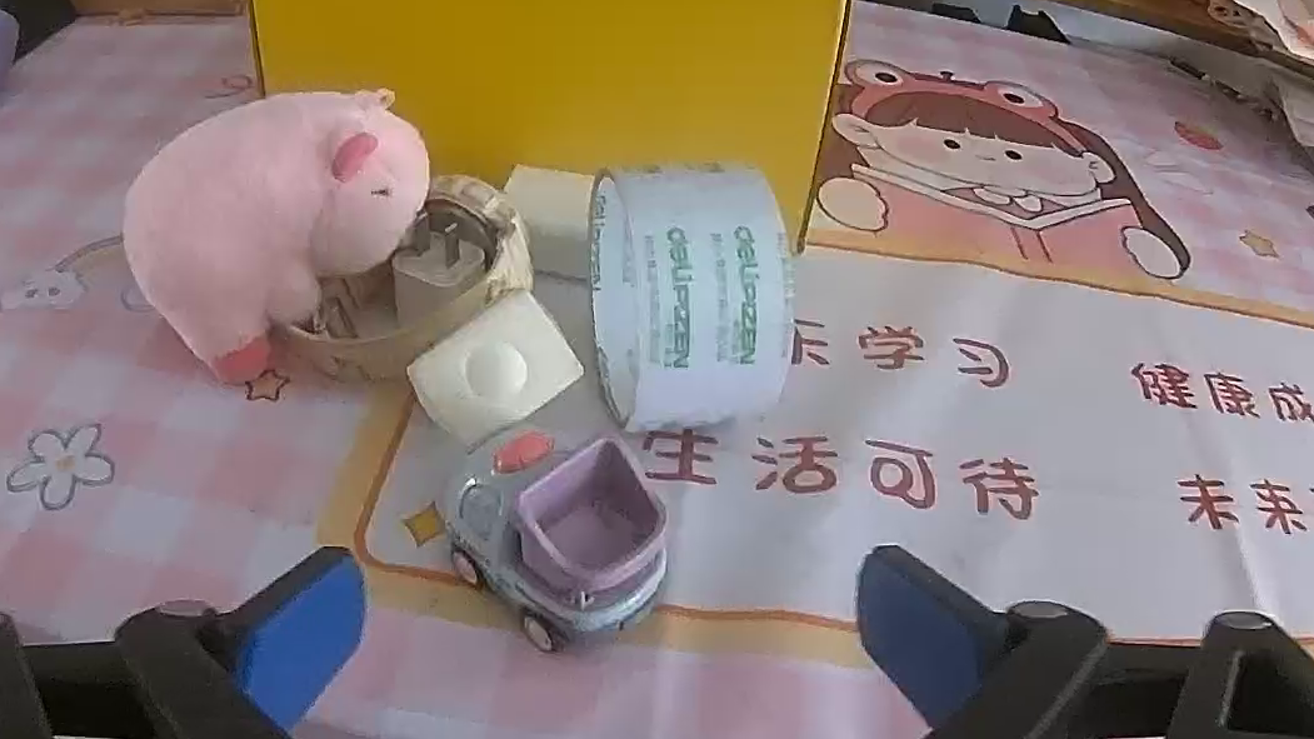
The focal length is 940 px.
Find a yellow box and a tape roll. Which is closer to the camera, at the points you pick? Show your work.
Yellow box: at (549, 51), depth ≈ 34.2 cm
Tape roll: at (689, 298), depth ≈ 25.0 cm
Comparison: 25.0 < 34.2
Closer to the camera: tape roll
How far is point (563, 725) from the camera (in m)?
0.22
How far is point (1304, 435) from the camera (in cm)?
31.4
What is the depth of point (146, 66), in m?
0.50
